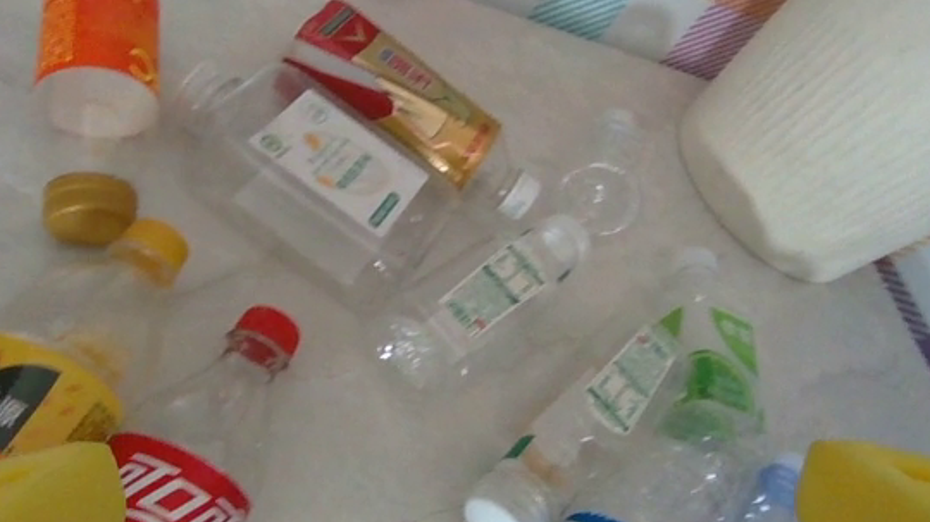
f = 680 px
If the photo were flipped horizontally, which side would the yellow label at pixel (16, 402) be on, left or right? right
Which way, right or left in the camera's view, would the orange label at pixel (97, 45) move if kicked on the side turned toward the white label at pixel (326, 169)? left
Packing a shelf left to right in the order shown in the photo, does the yellow label at pixel (16, 402) go in after or before the red label at pixel (188, 505)? before
Cutting a taut straight cable from the camera to each object, which object, the green label at pixel (712, 378) or the red label at pixel (188, 505), gets the shorter cable? the red label
Sorting items by how far they are from the camera, closest first, does the yellow label at pixel (16, 402) come after the green label at pixel (712, 378)? no
To carry something from the white cap at pixel (519, 193) over to the green label at pixel (712, 378), which direction in the camera image does the arm travel, right or left? right
